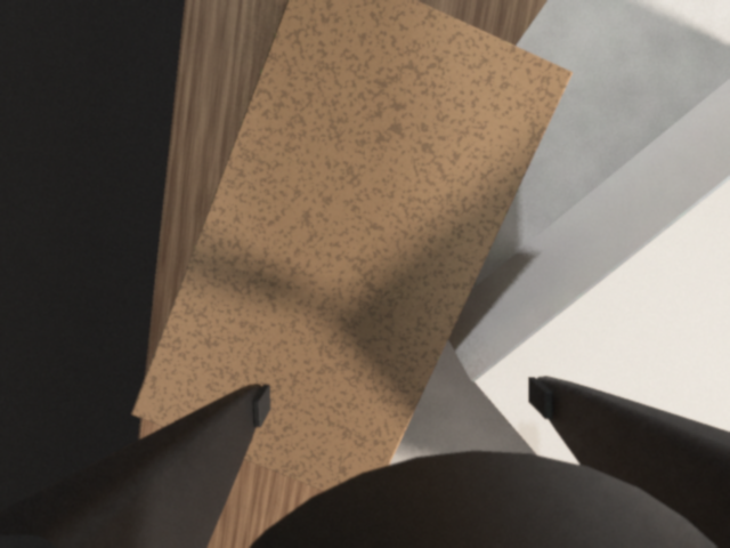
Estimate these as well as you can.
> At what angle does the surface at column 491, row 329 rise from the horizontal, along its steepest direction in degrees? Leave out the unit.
90
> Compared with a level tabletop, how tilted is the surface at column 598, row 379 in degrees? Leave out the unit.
0
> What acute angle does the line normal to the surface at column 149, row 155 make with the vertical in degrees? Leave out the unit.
90
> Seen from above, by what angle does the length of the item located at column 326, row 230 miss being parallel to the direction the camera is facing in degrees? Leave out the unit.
19
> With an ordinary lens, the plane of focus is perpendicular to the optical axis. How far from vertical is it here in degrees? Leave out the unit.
82
